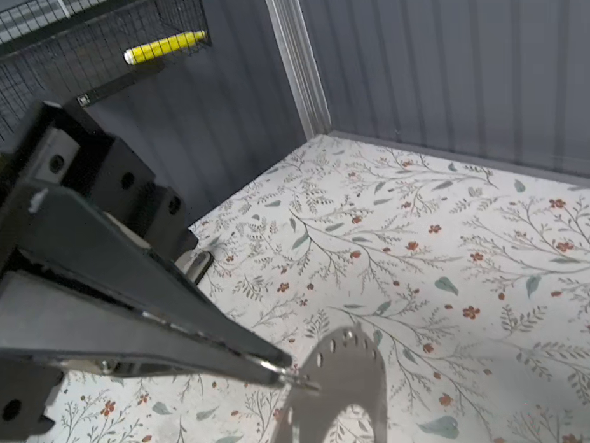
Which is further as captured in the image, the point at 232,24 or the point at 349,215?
the point at 232,24

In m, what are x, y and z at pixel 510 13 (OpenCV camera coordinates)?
(0.270, -0.244, 0.541)

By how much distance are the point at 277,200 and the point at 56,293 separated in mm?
648

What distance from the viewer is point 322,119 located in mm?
946

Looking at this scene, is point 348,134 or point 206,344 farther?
point 348,134

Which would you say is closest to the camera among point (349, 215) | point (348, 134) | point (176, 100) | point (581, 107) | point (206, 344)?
point (206, 344)

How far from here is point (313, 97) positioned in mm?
921

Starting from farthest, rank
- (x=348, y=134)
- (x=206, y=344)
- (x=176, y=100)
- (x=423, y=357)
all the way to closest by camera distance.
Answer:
(x=348, y=134) → (x=176, y=100) → (x=423, y=357) → (x=206, y=344)

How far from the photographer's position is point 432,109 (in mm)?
717

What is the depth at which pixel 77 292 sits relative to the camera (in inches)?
4.64

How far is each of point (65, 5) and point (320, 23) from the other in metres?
0.427

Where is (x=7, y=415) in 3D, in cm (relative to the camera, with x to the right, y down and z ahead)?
(-9.3, 5.9, 13.8)

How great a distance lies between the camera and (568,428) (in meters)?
0.332

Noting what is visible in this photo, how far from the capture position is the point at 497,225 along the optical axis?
0.532 m

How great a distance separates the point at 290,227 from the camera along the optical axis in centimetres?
68.1

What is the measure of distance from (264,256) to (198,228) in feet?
0.605

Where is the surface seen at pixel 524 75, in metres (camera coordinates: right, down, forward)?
(0.304, -0.180, 0.568)

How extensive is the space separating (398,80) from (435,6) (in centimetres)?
14.2

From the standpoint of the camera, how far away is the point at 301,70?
0.894 metres

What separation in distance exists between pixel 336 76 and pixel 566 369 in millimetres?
648

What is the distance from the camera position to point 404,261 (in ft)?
1.755

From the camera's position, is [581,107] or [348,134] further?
[348,134]

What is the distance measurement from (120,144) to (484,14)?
0.563 meters
